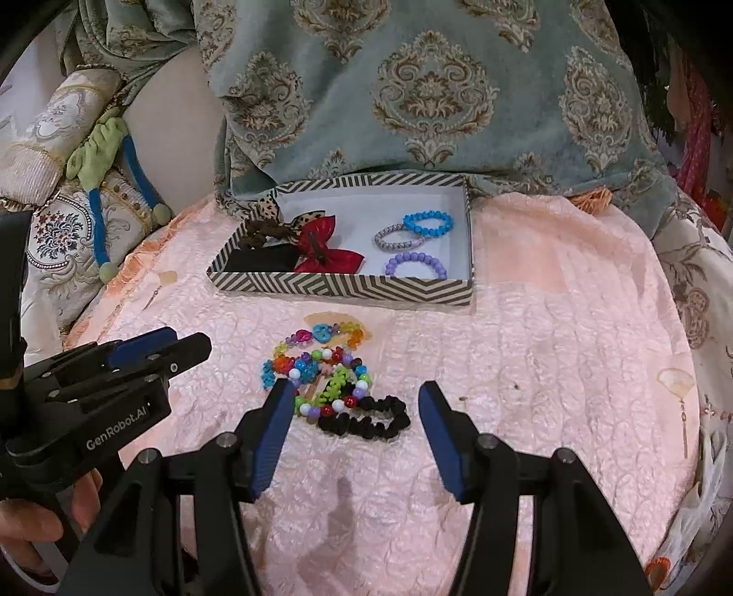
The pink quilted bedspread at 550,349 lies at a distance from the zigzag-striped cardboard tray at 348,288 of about twenty-one centimetres.
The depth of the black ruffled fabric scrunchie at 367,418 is nineteen centimetres.
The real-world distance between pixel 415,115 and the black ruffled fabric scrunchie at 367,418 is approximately forty-four centimetres.
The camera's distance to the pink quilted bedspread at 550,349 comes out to twenty-one centimetres.
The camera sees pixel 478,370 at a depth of twenty-one centimetres.
